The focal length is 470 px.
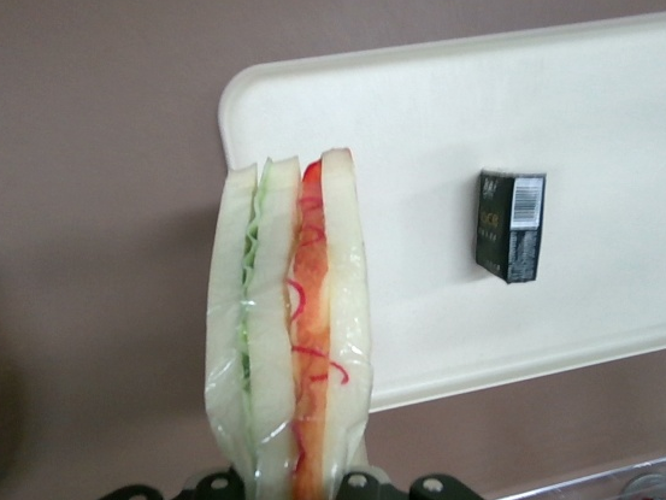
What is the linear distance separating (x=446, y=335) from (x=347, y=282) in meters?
0.262

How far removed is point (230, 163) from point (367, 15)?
137mm

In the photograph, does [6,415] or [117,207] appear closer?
[117,207]

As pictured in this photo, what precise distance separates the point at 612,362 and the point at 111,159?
434 mm

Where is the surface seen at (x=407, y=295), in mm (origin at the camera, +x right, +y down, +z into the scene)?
(59, 36, 364)

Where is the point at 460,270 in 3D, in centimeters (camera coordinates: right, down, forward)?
(10.1, 1.6, 36.4)

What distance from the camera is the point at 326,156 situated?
16.5 cm

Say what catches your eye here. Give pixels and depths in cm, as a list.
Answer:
- tray (640, 103): 34.9 cm
- plastic-wrapped sandwich (288, 331): 12.5 cm

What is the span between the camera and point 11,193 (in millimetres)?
322

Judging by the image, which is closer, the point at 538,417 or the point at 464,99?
the point at 464,99

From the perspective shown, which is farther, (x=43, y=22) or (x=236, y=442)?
(x=43, y=22)

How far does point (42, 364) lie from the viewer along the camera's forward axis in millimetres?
348

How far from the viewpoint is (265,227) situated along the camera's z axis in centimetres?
14.3

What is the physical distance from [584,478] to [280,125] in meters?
0.419

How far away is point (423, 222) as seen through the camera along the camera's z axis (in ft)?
1.157

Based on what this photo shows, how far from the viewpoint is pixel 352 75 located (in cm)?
32.5

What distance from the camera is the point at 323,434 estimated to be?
0.116 metres

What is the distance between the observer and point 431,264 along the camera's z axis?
36.0cm
